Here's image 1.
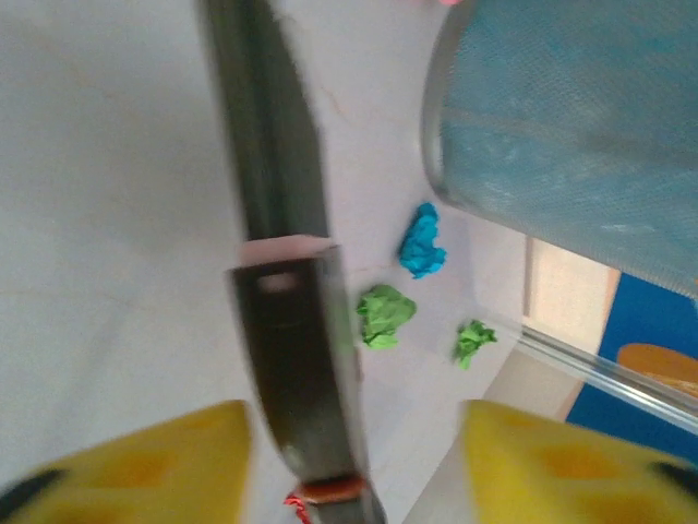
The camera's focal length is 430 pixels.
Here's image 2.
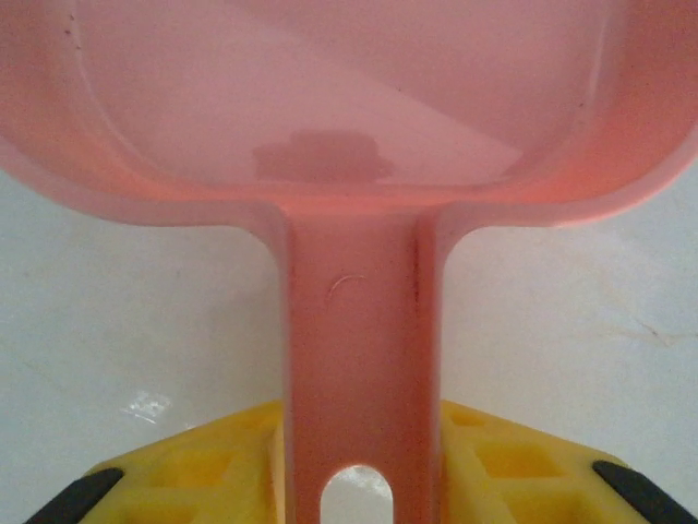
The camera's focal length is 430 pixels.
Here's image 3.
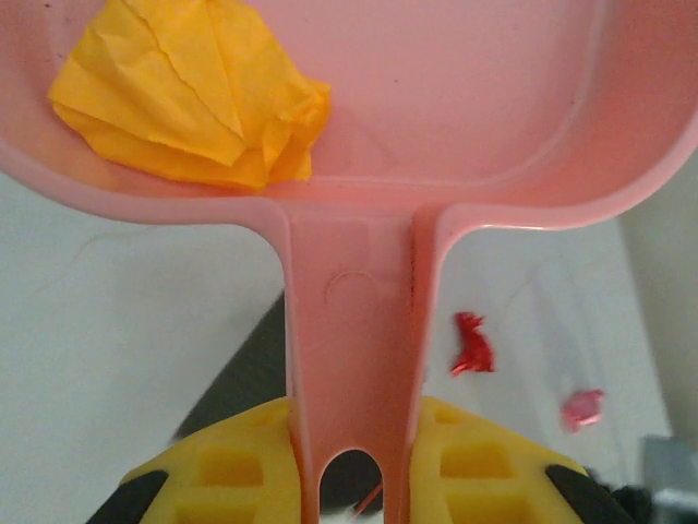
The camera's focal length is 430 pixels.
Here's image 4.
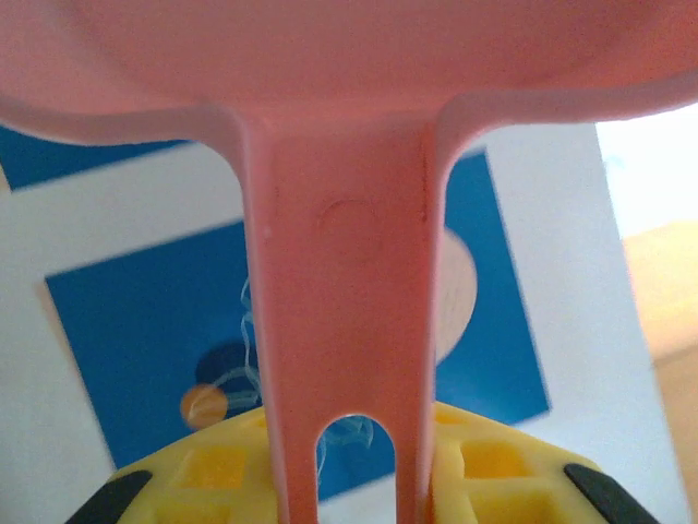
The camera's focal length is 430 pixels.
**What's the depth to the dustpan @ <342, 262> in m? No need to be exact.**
0.06 m.

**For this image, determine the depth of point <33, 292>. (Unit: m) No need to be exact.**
0.54 m.

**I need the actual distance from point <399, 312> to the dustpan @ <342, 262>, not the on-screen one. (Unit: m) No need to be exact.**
0.01 m.

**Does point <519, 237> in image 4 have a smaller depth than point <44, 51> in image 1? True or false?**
False.

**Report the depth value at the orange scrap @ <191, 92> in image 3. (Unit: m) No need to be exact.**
0.08 m.

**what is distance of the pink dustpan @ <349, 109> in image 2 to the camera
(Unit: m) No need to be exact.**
0.10 m.

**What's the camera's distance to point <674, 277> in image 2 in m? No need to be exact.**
0.11 m.

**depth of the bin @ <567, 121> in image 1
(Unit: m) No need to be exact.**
0.26 m.

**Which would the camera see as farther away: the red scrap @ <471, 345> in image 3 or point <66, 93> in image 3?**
The red scrap @ <471, 345> in image 3.

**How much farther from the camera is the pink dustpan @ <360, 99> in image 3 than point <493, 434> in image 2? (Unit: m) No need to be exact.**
0.02 m.

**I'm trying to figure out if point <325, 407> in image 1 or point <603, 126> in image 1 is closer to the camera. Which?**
Point <325, 407> in image 1.

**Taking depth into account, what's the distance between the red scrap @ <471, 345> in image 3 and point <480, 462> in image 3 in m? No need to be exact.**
0.42 m.

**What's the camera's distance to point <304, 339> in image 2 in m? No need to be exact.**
0.07 m.

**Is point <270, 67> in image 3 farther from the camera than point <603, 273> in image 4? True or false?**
False.

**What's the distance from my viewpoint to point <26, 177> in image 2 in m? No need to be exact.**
0.06 m.

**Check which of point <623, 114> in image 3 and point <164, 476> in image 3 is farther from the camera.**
Point <623, 114> in image 3.

